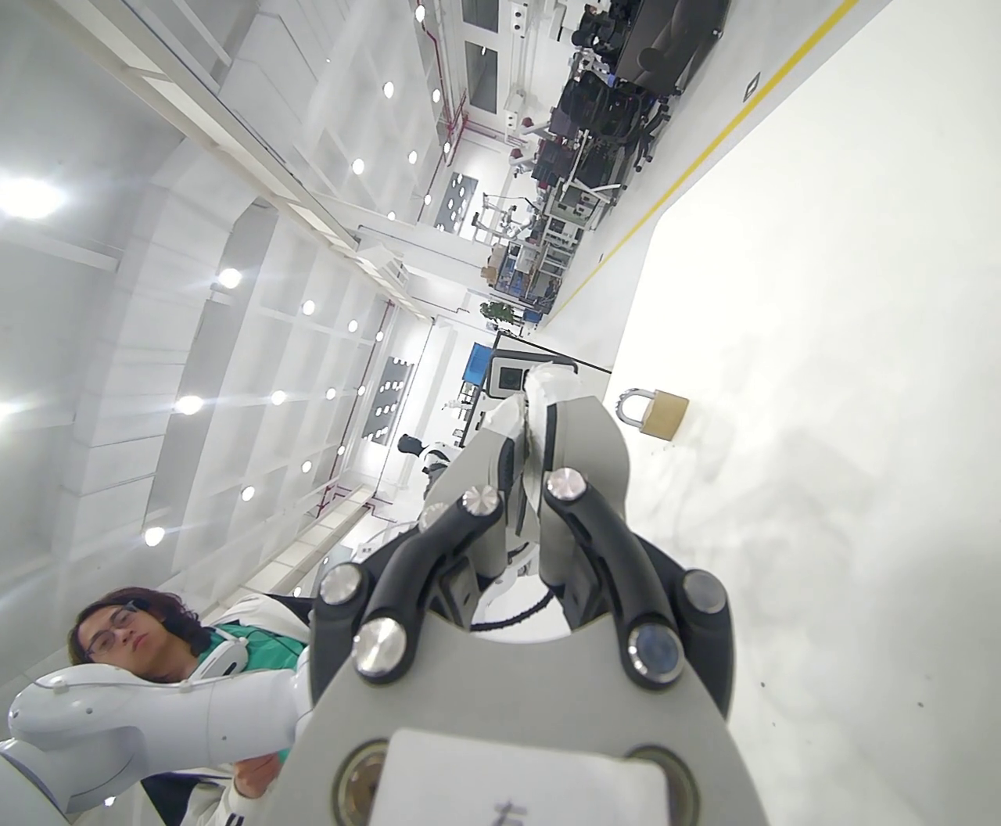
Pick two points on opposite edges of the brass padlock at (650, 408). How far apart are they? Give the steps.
Real size ≈ 4.1 cm
Endpoints: (643, 432), (656, 391)
Size in pixels = √((656 − 643)² + (432 − 391)²) = 43 px
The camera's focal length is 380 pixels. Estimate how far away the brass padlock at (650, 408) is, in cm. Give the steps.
Depth = focal length × real size / size in pixels = 380 × 4.1 / 43 = 36.2 cm
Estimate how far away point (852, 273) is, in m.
0.21
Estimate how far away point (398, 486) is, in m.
6.25
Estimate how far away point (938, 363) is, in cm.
15.5
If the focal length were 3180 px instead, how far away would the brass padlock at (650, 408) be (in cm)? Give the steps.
Depth = focal length × real size / size in pixels = 3180 × 4.1 / 43 = 303.2 cm
